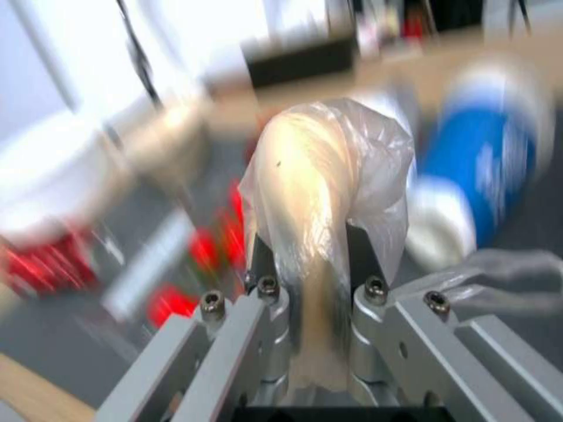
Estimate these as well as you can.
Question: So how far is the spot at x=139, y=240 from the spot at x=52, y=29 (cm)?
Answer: Around 94.9 cm

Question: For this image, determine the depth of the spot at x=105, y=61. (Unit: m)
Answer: Around 0.931 m

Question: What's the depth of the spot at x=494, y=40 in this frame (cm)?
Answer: Around 48.2 cm

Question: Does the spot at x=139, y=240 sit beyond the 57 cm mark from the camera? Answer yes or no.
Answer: No

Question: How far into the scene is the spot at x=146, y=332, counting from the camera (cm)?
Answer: Around 27.1 cm

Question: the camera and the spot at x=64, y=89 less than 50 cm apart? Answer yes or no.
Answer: No

